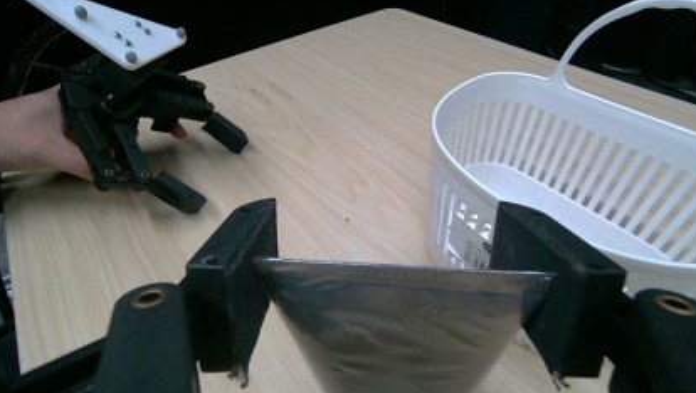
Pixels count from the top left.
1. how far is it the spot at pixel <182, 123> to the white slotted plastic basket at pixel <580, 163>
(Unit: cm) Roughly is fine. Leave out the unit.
37
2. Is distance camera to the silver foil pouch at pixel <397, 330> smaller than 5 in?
Yep
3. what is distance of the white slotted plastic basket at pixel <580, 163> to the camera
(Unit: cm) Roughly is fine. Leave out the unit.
23
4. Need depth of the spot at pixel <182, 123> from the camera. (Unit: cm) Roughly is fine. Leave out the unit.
40
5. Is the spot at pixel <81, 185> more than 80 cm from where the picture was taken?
Nope
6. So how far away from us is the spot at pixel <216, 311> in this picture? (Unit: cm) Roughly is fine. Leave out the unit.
7
